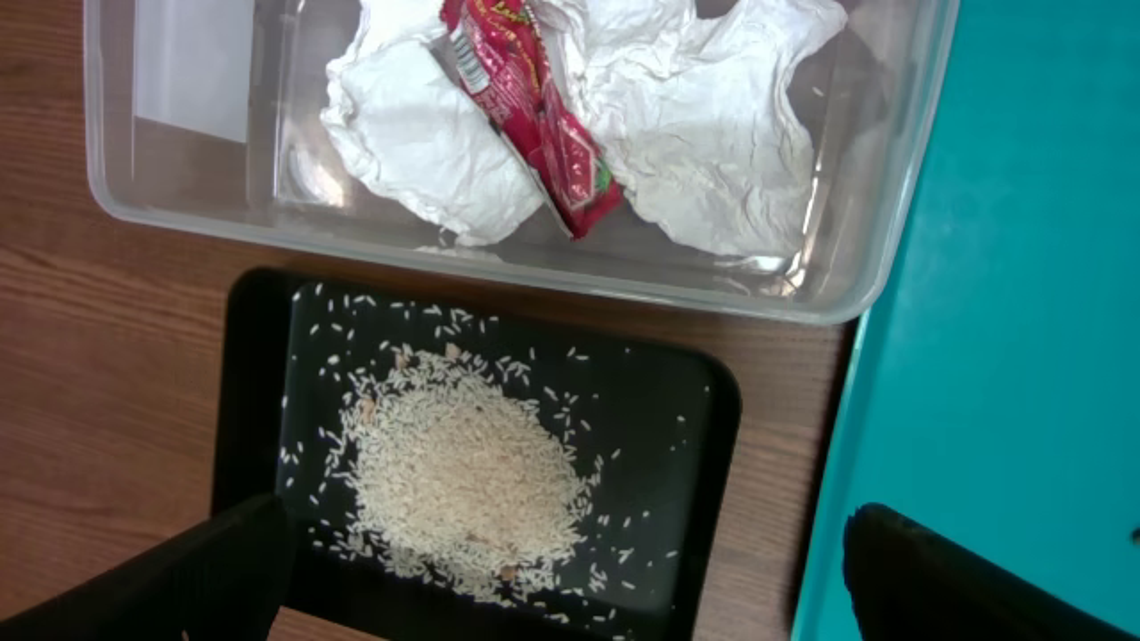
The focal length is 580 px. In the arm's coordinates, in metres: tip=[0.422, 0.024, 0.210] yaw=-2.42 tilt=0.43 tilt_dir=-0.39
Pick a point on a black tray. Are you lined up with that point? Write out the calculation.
Black tray: pixel (654, 383)
Going straight down, the gripper lands at: (650, 356)
Offset right in the picture ≈ 0.003 m
Offset up in the picture ≈ -0.015 m
Picture right, in the arm's axes = (cos(yaw), sin(yaw)) = (cos(-2.42), sin(-2.42)) = (-0.751, -0.661)
Picture up, in the arm's axes = (-sin(yaw), cos(yaw)) = (0.661, -0.751)
Move = offset right × picture right + offset up × picture up = 0.003 × (-0.751, -0.661) + (-0.015) × (0.661, -0.751) = (-0.012, 0.009) m
New position = tip + move = (0.422, 0.024) + (-0.012, 0.009) = (0.410, 0.033) m
Distance to move = √((-0.012)² + 0.009²) = 0.015 m
Lined up (within 0.02 m)? 0.015 < 0.02, so yes
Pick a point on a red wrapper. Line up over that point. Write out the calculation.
Red wrapper: pixel (496, 41)
Going straight down, the gripper lands at: (650, 356)
Offset right in the picture ≈ -0.071 m
Offset up in the picture ≈ 0.150 m
Picture right, in the arm's axes = (cos(yaw), sin(yaw)) = (cos(-2.42), sin(-2.42)) = (-0.751, -0.661)
Picture up, in the arm's axes = (-sin(yaw), cos(yaw)) = (0.661, -0.751)
Move = offset right × picture right + offset up × picture up = -0.071 × (-0.751, -0.661) + 0.150 × (0.661, -0.751) = (0.152, -0.066) m
New position = tip + move = (0.422, 0.024) + (0.152, -0.066) = (0.574, -0.042) m
Distance to move = √(0.152² + (-0.066)²) = 0.166 m
Lined up already (within 0.02 m)? 0.166 ≥ 0.02, so no
